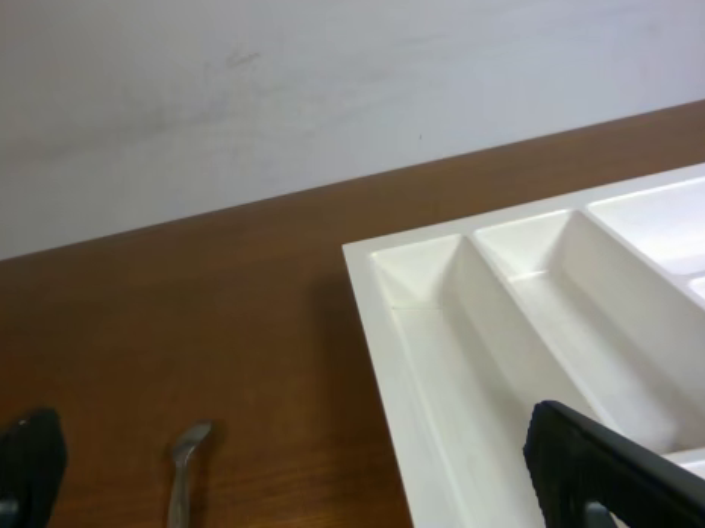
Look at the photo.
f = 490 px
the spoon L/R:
left
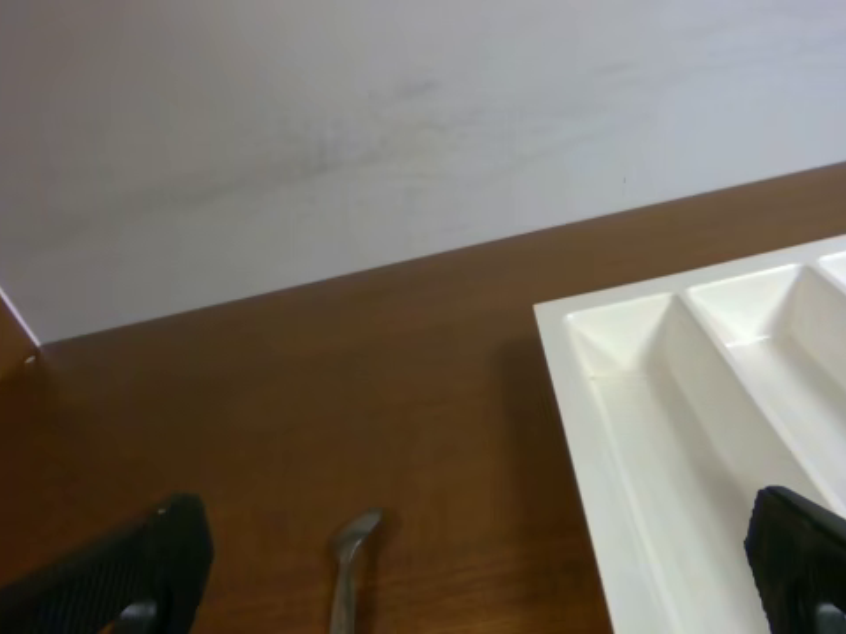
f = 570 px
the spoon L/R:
left
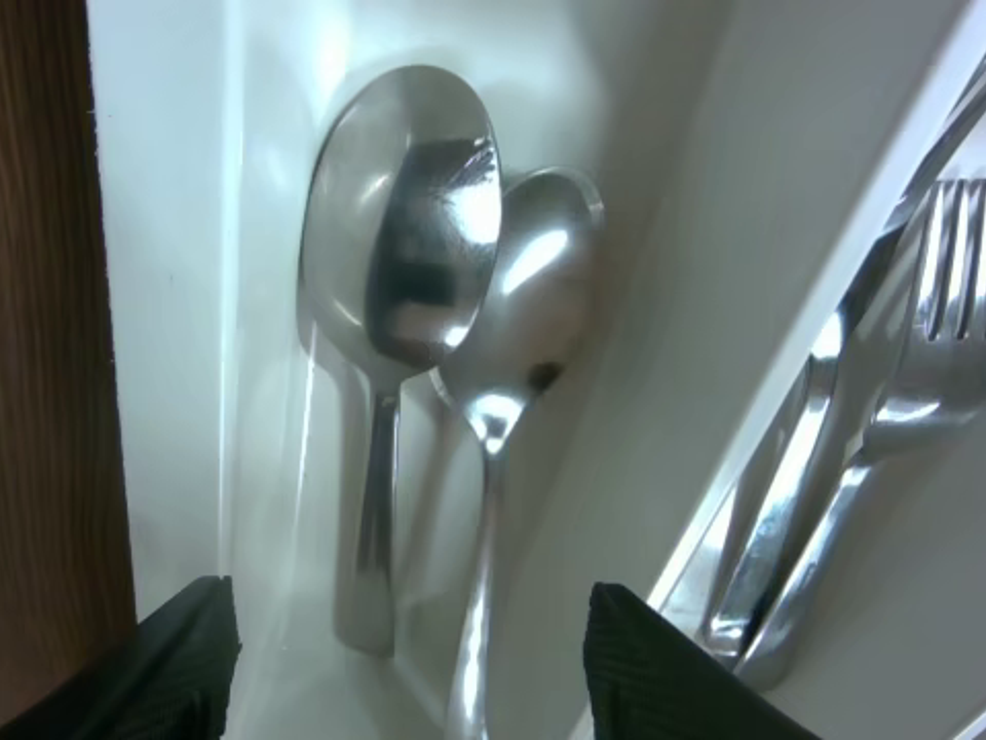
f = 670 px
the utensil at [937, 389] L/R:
right
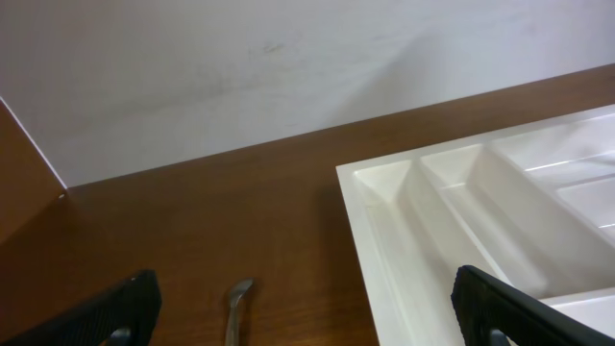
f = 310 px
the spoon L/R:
left
